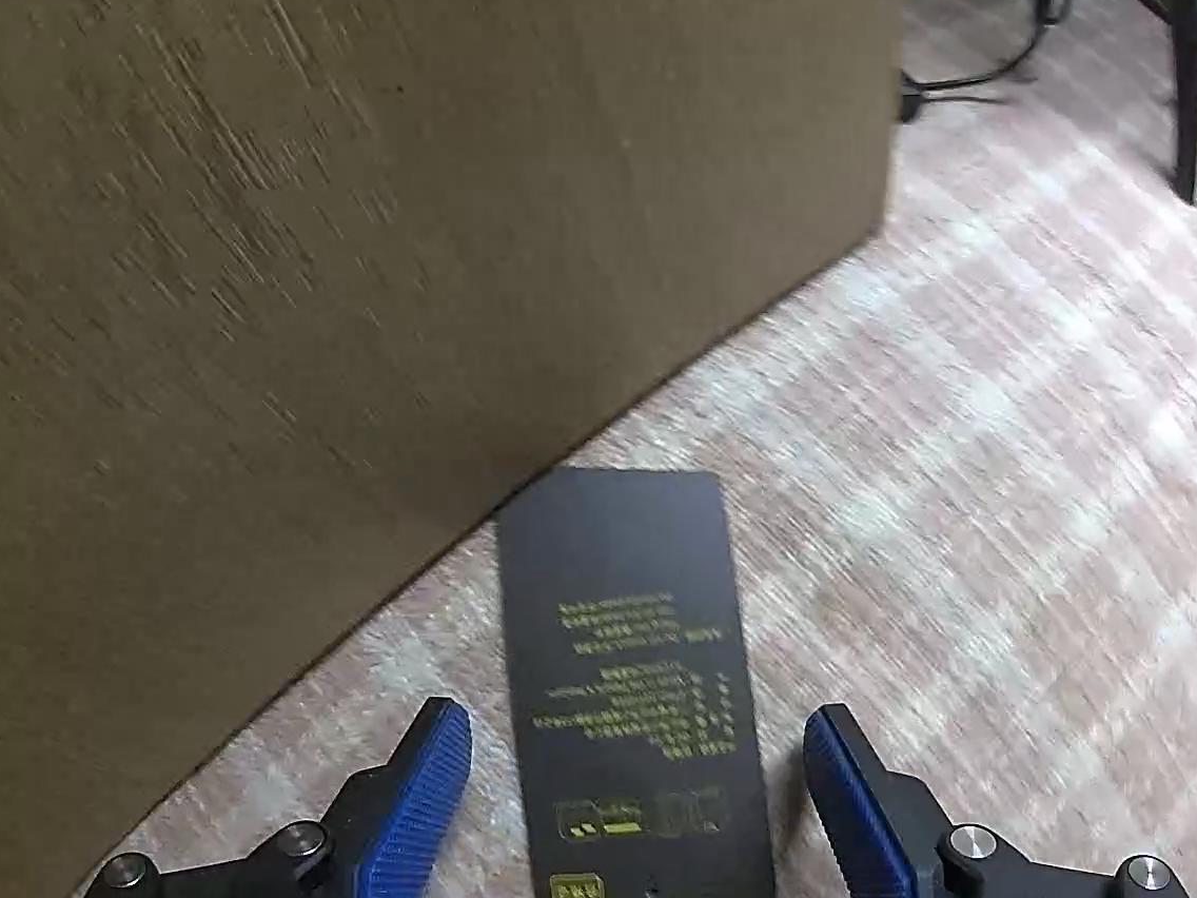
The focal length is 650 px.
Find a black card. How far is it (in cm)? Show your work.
Location: (624, 644)
Opposite edges: (512, 707), (747, 678)
Size in pixels = √((747 − 512)² + (707 − 678)²) = 237 px
Real size ≈ 5.1 cm
Depth = focal length × real size ÷ size in pixels = 650 × 5.1 ÷ 237 = 14.0 cm
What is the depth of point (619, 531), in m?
0.143
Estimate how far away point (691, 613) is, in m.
0.138
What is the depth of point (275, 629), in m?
0.120
